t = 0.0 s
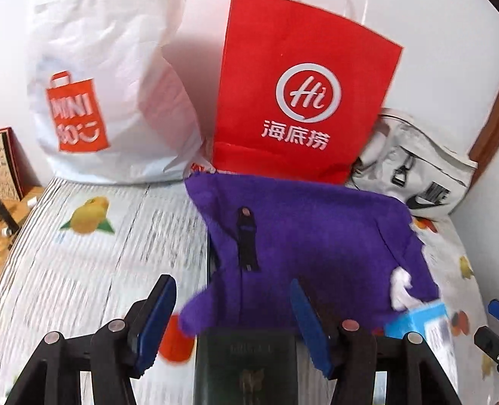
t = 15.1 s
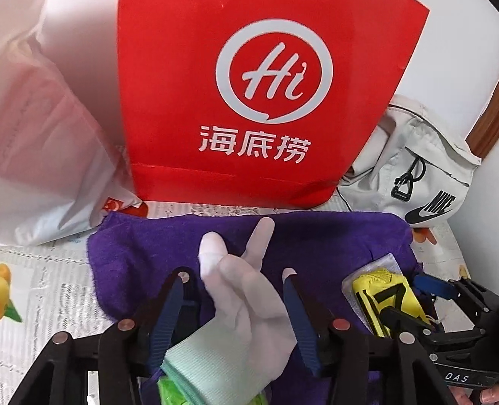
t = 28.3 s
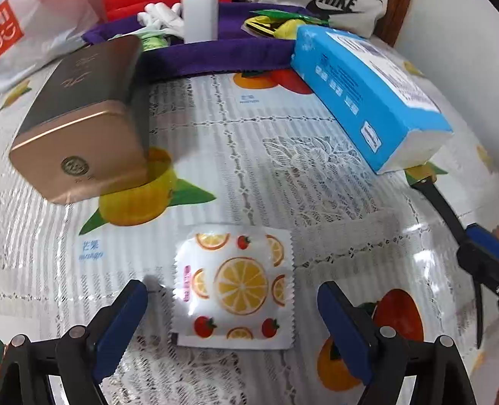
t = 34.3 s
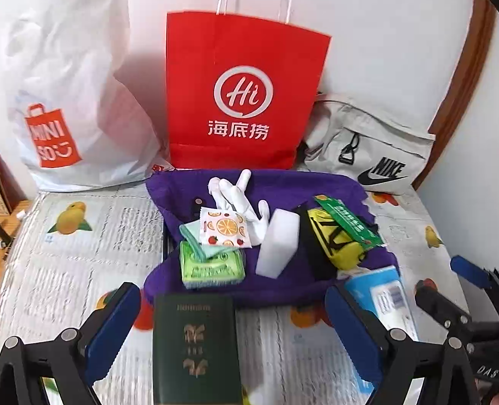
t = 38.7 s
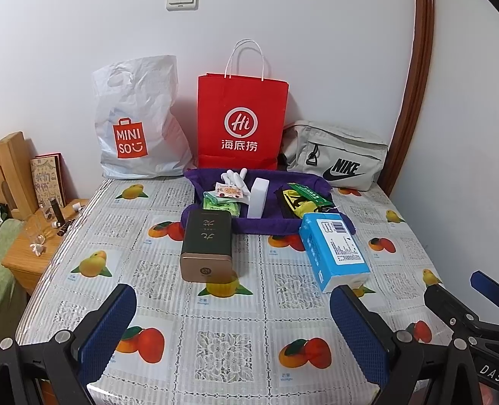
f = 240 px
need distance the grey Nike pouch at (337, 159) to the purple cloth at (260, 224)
340 mm.
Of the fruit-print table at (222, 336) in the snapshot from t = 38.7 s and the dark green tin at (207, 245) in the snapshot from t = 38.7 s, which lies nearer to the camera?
The fruit-print table.
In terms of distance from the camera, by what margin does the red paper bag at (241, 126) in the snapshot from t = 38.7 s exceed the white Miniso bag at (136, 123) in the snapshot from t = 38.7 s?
120 mm.
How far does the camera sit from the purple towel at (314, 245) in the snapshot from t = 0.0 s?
304 mm.
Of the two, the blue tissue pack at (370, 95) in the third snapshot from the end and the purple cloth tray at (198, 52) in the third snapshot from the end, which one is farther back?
The purple cloth tray.
